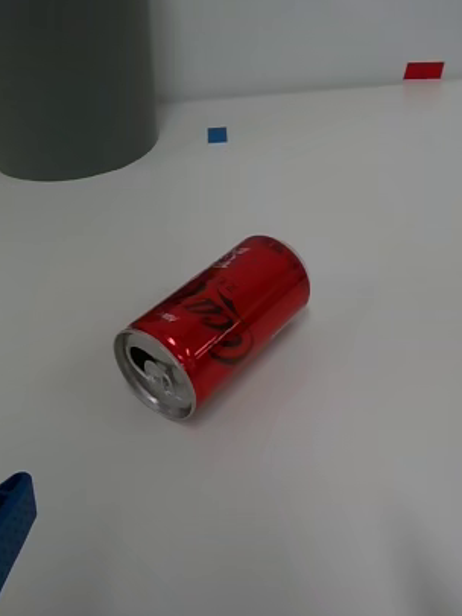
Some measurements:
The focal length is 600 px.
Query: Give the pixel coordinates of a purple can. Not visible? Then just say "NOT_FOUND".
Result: NOT_FOUND
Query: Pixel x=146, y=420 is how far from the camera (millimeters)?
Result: 300 mm
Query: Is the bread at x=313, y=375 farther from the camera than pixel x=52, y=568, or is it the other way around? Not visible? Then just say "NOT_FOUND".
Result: NOT_FOUND
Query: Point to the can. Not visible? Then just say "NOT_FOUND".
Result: x=213, y=324
